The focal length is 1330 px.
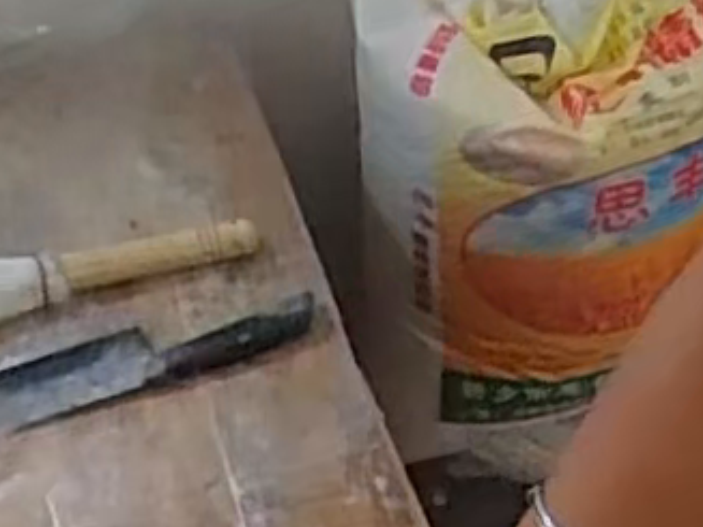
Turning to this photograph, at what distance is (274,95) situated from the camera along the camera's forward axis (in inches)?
43.23

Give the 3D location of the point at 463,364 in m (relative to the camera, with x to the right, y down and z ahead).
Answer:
(0.100, 0.090, 1.182)

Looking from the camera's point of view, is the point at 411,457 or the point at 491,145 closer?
the point at 491,145

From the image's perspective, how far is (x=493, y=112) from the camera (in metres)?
0.990

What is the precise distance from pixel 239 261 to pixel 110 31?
27.7 centimetres

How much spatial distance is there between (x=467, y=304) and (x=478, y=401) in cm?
12.6

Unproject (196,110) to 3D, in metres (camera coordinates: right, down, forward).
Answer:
(-0.119, -0.118, 1.045)

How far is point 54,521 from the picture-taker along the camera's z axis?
0.792 metres

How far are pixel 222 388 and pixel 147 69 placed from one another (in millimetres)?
318

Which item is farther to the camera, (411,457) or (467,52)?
(411,457)

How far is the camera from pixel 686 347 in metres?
0.477

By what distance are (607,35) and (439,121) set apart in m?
0.147

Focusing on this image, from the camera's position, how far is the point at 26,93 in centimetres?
100.8

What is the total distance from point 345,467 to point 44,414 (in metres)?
0.192

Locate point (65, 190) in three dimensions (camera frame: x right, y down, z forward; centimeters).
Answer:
(-19.9, -5.1, 95.4)

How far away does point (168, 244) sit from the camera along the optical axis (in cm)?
90.8

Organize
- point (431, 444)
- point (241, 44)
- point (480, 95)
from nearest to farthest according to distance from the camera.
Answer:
point (480, 95), point (241, 44), point (431, 444)

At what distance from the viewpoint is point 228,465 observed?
31.75 inches

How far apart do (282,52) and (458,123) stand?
198 mm

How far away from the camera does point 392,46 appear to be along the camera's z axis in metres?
1.060

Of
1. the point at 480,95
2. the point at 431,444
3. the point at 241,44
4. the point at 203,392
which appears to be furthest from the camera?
the point at 431,444

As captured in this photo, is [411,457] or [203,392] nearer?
[203,392]

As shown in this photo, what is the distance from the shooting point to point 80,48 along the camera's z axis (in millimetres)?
1028
